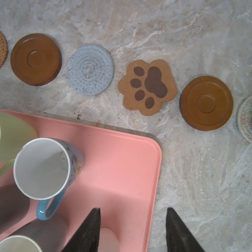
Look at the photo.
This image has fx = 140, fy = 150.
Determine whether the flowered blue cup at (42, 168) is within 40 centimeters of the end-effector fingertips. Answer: yes
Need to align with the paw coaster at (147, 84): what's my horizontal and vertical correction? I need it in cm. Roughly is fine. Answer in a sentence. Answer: You point straight at the paw coaster at (147, 84) after moving 4 centimeters right and 4 centimeters up.
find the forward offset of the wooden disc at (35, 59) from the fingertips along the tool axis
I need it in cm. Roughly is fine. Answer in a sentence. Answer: The wooden disc at (35, 59) lies ahead of the gripper tips, along the gripper axis, by 30 centimeters.
